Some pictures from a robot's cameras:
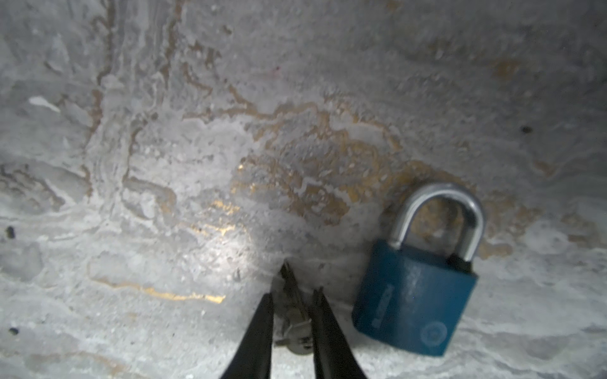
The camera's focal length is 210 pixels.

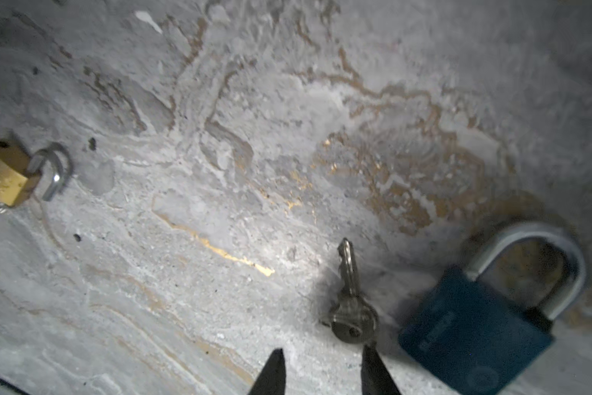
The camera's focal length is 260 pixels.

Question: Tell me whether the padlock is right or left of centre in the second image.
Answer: Right.

